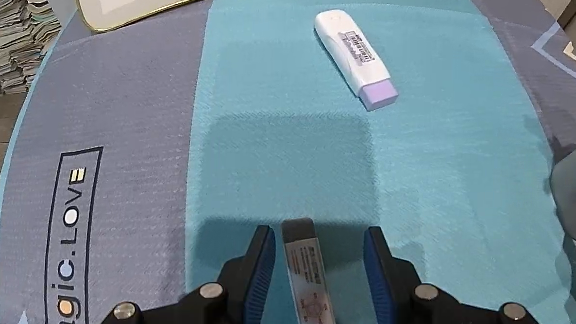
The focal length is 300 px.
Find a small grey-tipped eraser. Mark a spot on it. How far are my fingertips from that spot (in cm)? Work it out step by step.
Where the fingertips would meet: pixel (323, 237), depth ≈ 13.1 cm
Small grey-tipped eraser: pixel (310, 289), depth ≈ 12.1 cm
Ahead = object depth − fingertip depth = 12.1 − 13.1 = -1.0 cm
Right of the fingertips ≈ -0.6 cm
Down from the fingertips ≈ 2.1 cm
Straight-line distance = √(ahead² + right² + down²) = √((-1.0)² + (-0.6)² + 2.1²) = 2.4 cm
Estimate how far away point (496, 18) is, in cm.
24.1
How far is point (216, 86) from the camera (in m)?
0.17
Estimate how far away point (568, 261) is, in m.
0.14
